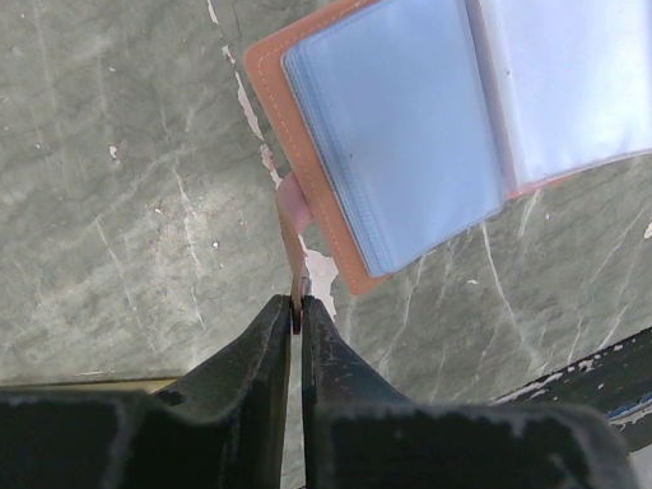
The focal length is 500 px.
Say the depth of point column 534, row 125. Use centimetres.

around 19.3 cm

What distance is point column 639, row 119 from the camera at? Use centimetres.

around 18.7 cm

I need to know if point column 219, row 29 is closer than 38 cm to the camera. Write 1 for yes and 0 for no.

1

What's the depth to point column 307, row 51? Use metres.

around 0.159 m

